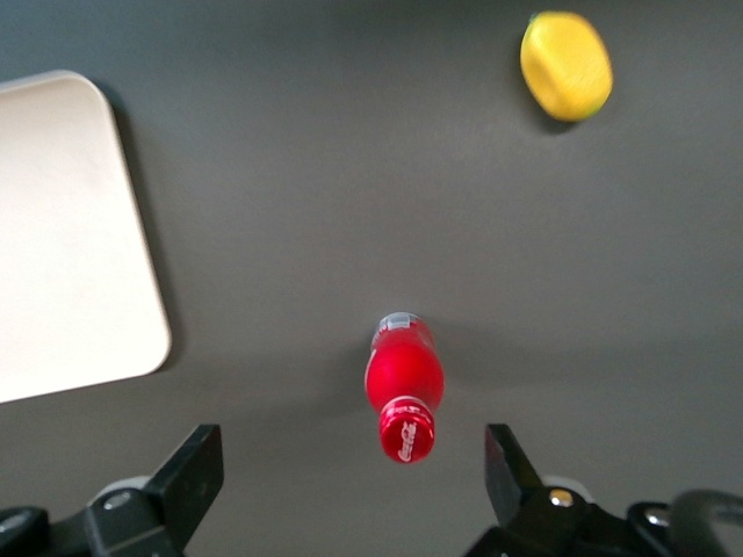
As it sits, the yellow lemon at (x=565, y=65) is 4.0 centimetres tall.
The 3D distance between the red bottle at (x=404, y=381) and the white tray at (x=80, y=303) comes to 32.4 centimetres.
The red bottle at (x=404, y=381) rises 18.9 centimetres from the work surface.
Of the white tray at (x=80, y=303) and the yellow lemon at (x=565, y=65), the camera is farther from the white tray.
